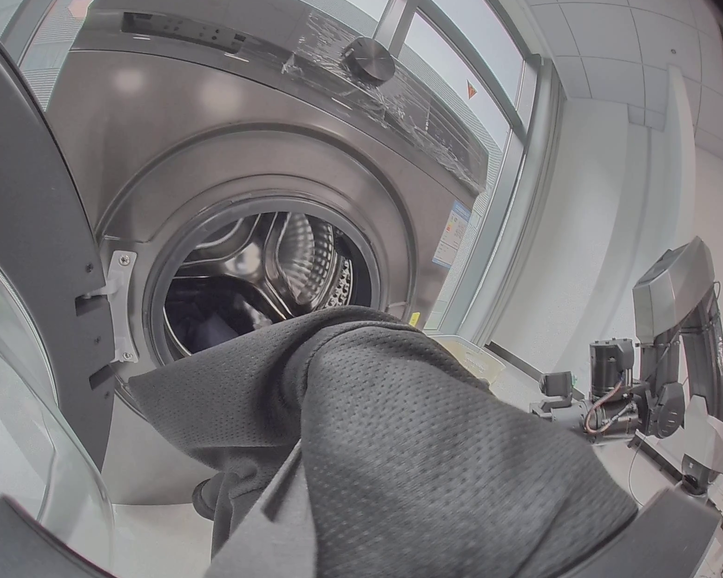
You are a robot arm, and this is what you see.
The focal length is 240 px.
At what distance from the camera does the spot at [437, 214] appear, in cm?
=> About 37 cm
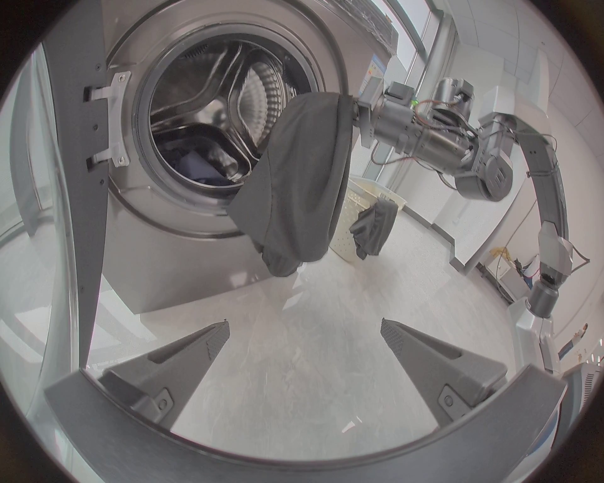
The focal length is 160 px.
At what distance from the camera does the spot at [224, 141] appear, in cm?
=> About 44 cm
